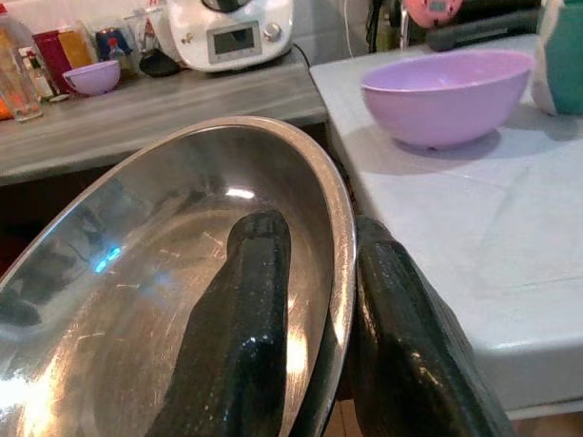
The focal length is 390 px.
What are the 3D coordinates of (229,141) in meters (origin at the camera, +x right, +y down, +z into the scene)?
(-0.025, -0.032, 0.156)

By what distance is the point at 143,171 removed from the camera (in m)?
0.177

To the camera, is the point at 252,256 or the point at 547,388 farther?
the point at 547,388

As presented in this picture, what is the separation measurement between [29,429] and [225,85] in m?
0.718

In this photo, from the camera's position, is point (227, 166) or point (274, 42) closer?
point (227, 166)

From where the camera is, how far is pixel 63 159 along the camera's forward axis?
0.545m

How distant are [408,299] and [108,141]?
60.3 centimetres

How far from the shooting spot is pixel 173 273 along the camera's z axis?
17.4cm

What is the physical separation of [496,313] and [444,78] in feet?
0.907

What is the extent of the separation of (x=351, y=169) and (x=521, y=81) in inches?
6.13

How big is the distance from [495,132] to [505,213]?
0.130 meters

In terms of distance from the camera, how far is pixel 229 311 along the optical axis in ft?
0.205

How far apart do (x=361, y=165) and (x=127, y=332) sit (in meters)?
0.251

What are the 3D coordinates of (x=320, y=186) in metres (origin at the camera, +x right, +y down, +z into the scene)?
(0.008, -0.008, 0.102)

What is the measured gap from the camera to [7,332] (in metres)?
0.163

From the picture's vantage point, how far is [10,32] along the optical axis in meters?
1.007

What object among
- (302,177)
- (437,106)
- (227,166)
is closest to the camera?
(302,177)

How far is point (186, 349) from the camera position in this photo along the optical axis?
2.44 inches

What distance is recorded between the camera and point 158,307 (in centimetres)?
16.8

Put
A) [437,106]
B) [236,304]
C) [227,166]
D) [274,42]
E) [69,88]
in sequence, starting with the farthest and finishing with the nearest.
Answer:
1. [69,88]
2. [274,42]
3. [437,106]
4. [227,166]
5. [236,304]

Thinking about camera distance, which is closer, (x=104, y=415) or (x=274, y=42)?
(x=104, y=415)

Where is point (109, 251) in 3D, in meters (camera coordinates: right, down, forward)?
(-0.087, 0.016, 0.186)

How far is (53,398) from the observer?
0.515ft
